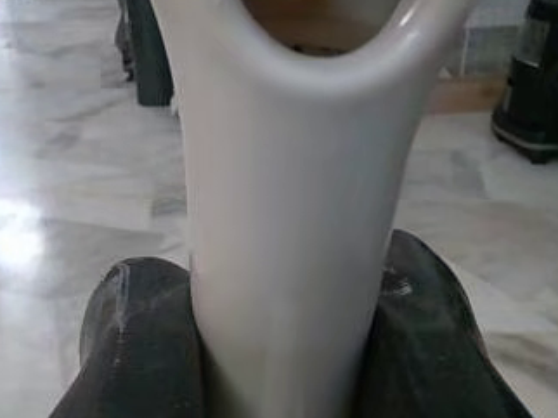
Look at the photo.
From where the picture was taken, the broom handle at (293, 186) is about 6.4 centimetres away.
Looking through the camera, pixel (264, 136) is about 6.2 centimetres away.
The distance between the lens and pixel (382, 179) is 6.7 centimetres.
From where the picture was taken, pixel (305, 406) is about 8.0 centimetres away.
